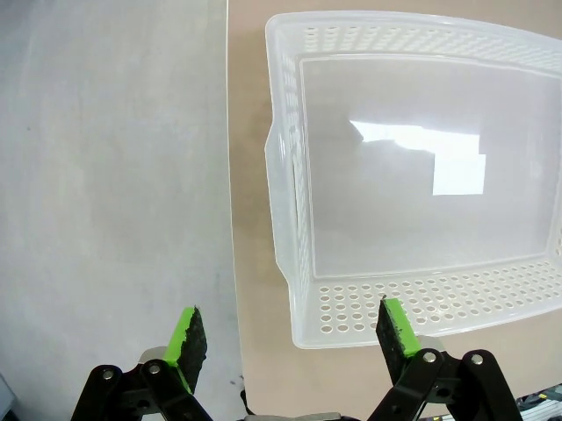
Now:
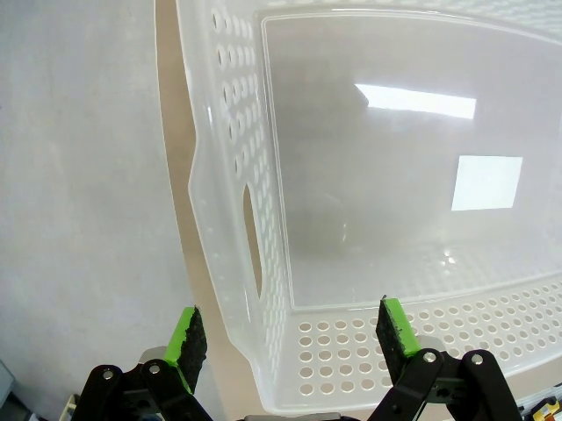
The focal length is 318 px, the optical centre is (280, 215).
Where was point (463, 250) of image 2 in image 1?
[445, 229]
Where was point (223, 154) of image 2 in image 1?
[286, 129]
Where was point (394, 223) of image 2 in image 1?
[390, 204]
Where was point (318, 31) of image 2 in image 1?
[336, 69]
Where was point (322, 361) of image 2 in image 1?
[338, 311]
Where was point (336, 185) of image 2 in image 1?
[348, 174]
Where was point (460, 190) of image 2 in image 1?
[438, 180]
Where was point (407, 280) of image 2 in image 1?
[403, 253]
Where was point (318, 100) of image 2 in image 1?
[335, 114]
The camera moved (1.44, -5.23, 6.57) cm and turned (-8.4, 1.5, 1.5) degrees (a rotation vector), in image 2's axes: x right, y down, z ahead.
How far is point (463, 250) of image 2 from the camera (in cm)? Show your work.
Same point in image 1: (445, 229)
Lens distortion: too large to triangulate
Depth by eye ≈ 18.8 cm
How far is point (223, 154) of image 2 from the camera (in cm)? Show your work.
Same point in image 1: (286, 129)
Lens distortion: small
Corrected for the turn = (286, 129) rotated by (8.4, -1.5, -1.5) degrees = (275, 76)
Shift in y = 76 - 154 = -78 px
Pixels from centre = 76 - 215 = -139 px
Depth = (focal length * move down - pixels from centre * move ahead) / shift = (318 * (-5.23) - (-139) * 6.57) / (-78) = (-1663.14 - (-913.23)) / (-78) = -749.91 / (-78) = 9.6 cm
